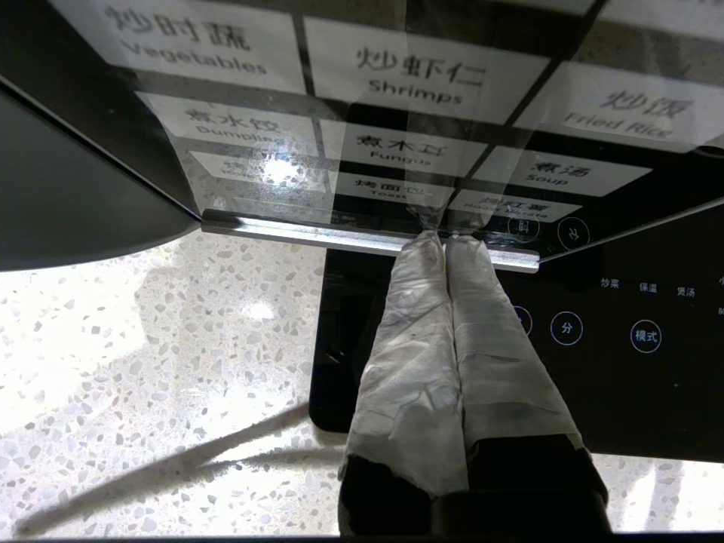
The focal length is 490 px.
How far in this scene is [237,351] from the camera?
0.183m

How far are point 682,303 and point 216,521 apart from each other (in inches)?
7.56

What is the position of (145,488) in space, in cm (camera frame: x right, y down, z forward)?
(-7.6, 7.7, 17.6)

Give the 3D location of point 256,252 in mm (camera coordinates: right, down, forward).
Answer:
(-39, -7, 187)

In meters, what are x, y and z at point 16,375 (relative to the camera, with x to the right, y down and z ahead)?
(-0.122, 0.037, 0.180)

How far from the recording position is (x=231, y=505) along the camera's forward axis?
176mm

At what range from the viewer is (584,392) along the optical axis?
177 millimetres

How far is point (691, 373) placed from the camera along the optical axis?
0.582ft

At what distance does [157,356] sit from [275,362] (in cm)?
4.2

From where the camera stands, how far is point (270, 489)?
177mm

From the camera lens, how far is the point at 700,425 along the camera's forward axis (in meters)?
0.175

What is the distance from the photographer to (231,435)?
0.179 meters

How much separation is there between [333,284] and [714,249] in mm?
152

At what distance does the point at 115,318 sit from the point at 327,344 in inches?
3.05

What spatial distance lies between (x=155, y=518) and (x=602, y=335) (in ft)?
0.576

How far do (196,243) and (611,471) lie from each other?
0.177 m

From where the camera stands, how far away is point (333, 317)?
18.4 centimetres

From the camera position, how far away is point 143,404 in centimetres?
18.0
